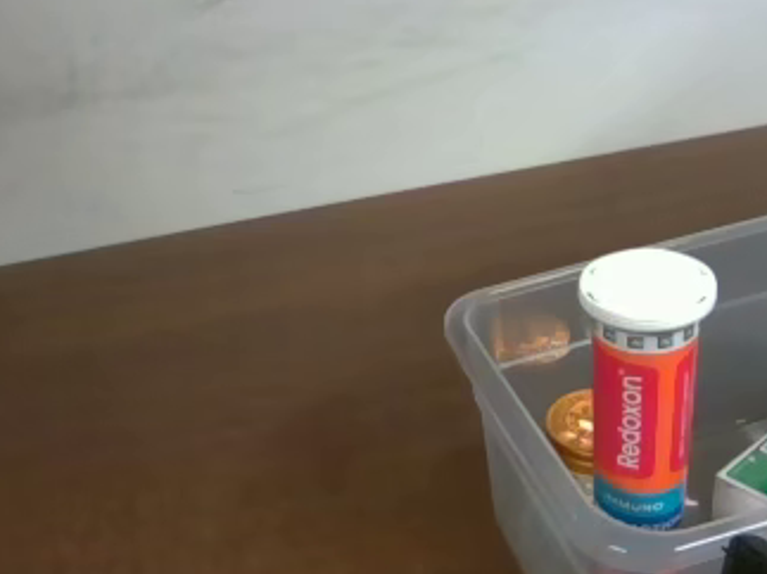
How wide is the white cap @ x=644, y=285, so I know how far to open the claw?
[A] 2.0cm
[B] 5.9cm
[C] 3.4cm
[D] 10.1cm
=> [C]
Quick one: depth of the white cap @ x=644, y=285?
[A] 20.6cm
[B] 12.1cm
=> [A]
